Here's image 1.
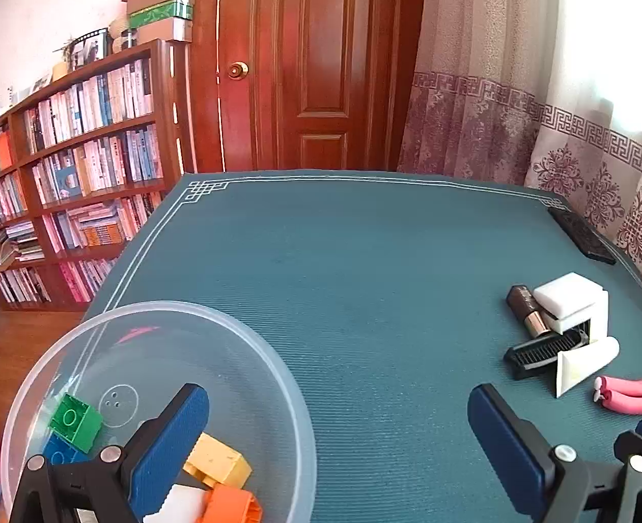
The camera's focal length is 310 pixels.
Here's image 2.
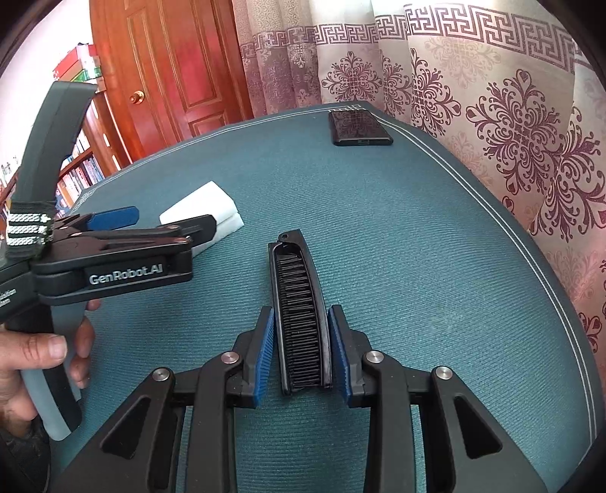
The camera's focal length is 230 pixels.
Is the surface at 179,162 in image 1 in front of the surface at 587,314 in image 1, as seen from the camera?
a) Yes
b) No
b)
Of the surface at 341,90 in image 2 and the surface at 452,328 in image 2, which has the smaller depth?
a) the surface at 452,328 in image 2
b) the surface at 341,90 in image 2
a)
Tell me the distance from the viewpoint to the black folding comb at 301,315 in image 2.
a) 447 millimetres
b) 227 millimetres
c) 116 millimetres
c)
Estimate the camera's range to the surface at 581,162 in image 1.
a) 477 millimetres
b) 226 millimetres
a)
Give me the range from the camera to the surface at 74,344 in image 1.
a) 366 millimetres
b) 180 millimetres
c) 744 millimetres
b)
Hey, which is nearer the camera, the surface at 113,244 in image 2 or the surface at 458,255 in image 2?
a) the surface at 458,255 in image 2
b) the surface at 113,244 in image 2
b)
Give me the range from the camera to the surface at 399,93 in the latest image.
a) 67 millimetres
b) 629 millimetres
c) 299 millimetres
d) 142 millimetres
c)
